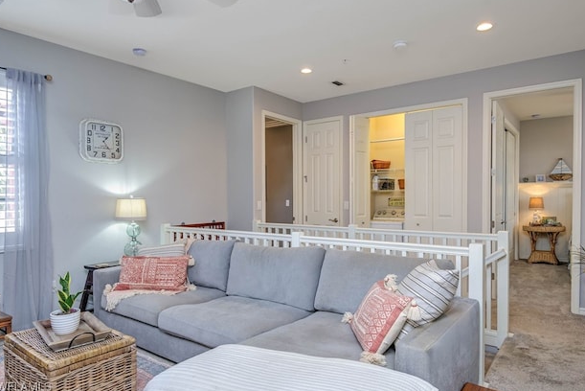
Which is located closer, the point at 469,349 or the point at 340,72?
the point at 469,349

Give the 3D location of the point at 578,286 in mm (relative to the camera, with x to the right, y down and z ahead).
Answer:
(2977, 941, 3732)

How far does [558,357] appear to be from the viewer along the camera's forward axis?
2752mm

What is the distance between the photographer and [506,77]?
13.4 feet

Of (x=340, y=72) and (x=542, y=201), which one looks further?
(x=542, y=201)

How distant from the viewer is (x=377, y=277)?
2.29m

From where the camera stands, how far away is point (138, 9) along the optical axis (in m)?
2.40

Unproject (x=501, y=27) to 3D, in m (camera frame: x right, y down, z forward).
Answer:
(1.84, -1.48, 3.15)

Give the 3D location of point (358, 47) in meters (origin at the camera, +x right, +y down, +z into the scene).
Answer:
(0.66, -1.48, 3.57)

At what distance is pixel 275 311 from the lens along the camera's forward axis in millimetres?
2495

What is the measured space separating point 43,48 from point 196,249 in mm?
2416

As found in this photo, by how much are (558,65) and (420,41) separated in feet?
5.34

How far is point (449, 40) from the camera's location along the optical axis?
3.41 m

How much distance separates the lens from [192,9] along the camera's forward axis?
9.22ft

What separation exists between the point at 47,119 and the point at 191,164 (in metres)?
1.67

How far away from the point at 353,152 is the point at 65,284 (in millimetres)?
4022

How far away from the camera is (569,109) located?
6.24 metres

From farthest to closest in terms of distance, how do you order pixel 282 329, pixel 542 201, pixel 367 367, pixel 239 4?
pixel 542 201
pixel 239 4
pixel 282 329
pixel 367 367

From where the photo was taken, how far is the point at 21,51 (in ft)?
10.7

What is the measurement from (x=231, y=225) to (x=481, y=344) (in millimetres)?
3632

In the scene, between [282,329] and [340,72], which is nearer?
[282,329]

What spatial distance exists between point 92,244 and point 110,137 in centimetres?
116

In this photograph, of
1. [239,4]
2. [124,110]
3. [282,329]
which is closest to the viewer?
[282,329]
